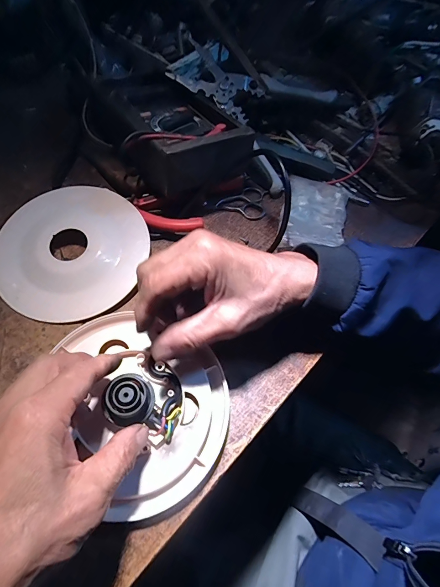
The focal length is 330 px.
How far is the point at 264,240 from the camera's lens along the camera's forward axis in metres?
0.37

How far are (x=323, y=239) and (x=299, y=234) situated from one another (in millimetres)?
27

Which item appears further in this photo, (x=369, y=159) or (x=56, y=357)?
(x=369, y=159)

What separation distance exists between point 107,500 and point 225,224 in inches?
11.13

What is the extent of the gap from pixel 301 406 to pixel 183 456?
354mm

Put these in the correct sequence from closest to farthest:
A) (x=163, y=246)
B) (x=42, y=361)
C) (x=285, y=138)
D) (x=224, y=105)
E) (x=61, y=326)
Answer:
(x=42, y=361) → (x=61, y=326) → (x=163, y=246) → (x=224, y=105) → (x=285, y=138)

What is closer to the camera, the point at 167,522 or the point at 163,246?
the point at 167,522

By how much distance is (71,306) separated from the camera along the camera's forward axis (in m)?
0.30

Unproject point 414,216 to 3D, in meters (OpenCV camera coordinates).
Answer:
(0.231, -0.092, 0.401)

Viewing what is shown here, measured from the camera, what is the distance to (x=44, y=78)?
48.8 cm

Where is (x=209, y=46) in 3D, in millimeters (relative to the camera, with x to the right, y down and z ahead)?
(-16, -360, 482)

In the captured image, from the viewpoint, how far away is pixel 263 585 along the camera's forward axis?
1.382 feet

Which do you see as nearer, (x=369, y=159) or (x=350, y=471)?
(x=369, y=159)

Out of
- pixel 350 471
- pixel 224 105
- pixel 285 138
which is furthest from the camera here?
pixel 350 471

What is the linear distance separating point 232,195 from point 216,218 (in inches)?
1.39

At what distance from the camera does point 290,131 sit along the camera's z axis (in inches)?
17.48

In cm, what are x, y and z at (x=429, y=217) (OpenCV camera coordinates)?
(24.5, -8.8, 39.5)

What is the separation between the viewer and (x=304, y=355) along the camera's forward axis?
0.30 m

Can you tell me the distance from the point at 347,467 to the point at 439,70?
1.929ft

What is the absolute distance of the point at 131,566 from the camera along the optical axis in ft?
0.71

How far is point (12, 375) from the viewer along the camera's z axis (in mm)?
267

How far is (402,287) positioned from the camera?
0.882ft

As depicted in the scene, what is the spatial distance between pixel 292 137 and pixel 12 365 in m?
0.42
